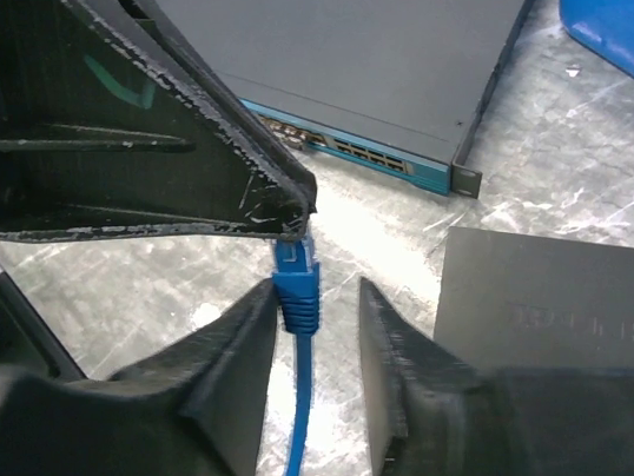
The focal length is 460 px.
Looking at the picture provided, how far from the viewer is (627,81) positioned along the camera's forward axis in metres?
0.323

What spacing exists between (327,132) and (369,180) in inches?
2.04

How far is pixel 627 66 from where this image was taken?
31.7 cm

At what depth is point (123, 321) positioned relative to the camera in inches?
14.64

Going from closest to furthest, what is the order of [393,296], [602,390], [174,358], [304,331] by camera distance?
[602,390], [174,358], [304,331], [393,296]

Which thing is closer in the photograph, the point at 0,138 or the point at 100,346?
the point at 0,138

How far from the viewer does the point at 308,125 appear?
13.10 inches

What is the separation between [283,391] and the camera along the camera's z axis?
32.2 cm

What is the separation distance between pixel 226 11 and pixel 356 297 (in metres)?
0.260

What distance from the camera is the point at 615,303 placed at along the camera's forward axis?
260 millimetres

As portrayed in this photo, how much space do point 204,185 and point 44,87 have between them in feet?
0.140

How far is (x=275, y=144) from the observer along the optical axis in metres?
0.126

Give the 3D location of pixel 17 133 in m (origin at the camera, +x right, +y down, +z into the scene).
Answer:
(-0.070, -0.024, 0.110)

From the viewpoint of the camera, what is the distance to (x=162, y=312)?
365 mm

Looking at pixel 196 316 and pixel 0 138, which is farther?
pixel 196 316

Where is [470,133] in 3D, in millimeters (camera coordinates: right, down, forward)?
(103, -70, 307)

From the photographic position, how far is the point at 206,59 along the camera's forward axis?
14.82 inches

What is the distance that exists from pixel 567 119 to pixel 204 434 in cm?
34.4

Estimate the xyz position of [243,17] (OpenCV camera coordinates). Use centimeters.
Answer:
(-6.0, -18.1, 38.0)

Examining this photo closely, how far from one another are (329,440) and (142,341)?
163 millimetres

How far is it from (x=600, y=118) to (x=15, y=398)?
14.79 inches

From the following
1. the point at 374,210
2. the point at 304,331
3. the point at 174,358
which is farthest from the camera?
the point at 374,210

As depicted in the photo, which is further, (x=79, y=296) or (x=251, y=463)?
(x=79, y=296)
